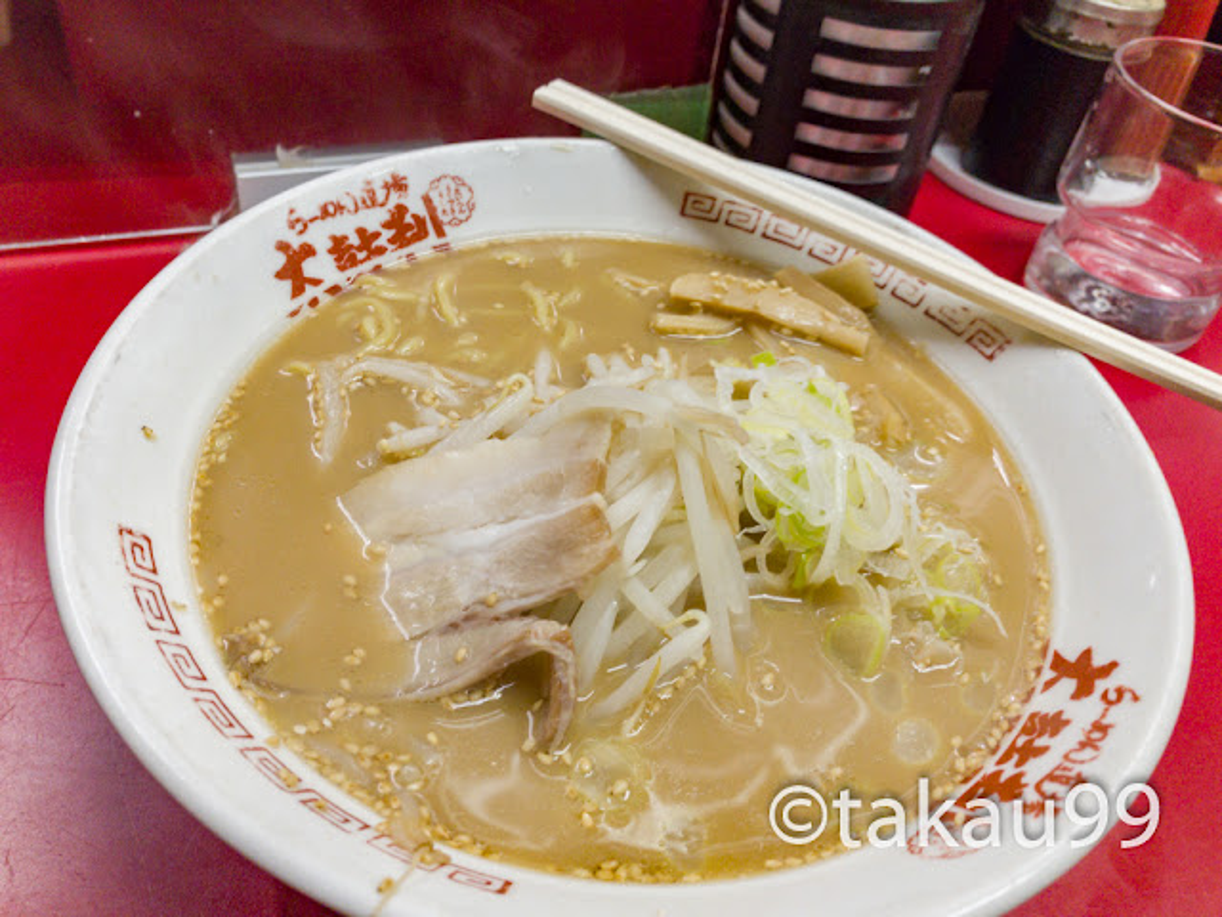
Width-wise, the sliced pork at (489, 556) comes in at 5.7cm.
